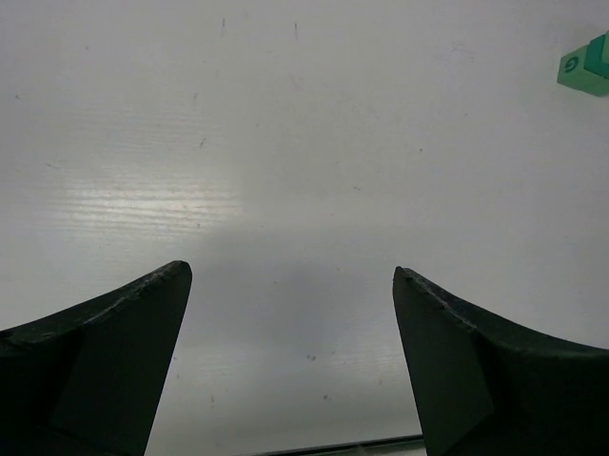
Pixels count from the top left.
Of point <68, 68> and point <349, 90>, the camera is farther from point <349, 90>.
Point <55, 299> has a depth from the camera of 29 centimetres.
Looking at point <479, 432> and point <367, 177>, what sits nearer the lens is point <479, 432>.
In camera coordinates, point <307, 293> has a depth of 34 centimetres.
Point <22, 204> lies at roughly 28 centimetres from the camera.
